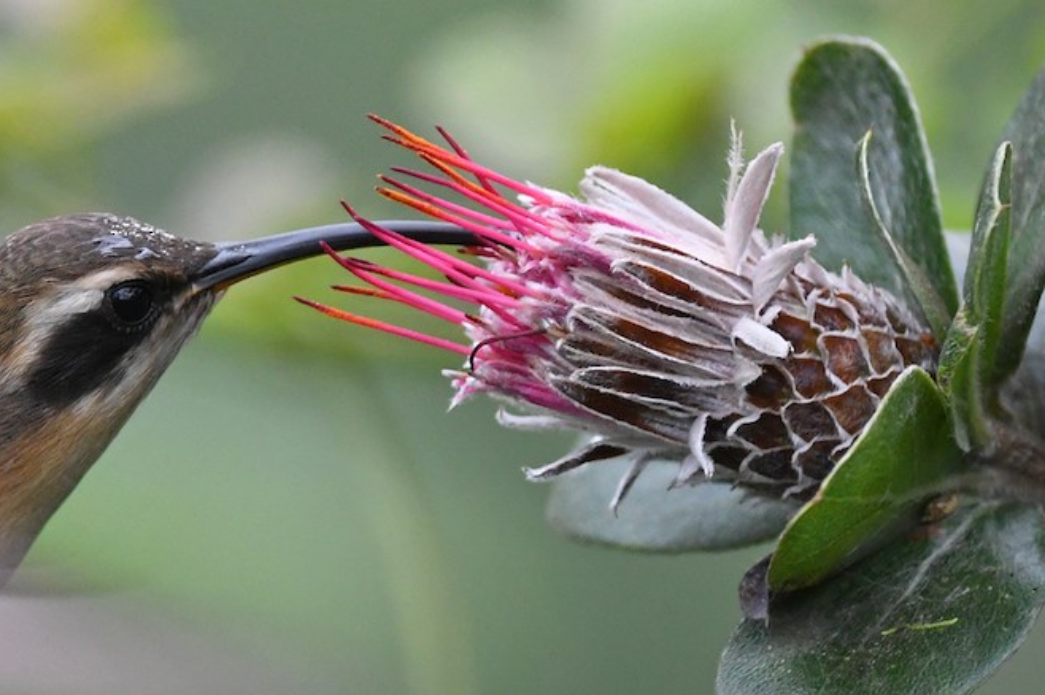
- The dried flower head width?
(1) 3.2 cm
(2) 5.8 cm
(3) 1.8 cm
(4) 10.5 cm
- (1) 3.2 cm
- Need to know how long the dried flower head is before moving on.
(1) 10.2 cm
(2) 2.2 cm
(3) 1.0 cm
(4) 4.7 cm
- (4) 4.7 cm
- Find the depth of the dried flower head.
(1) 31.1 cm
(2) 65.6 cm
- (1) 31.1 cm
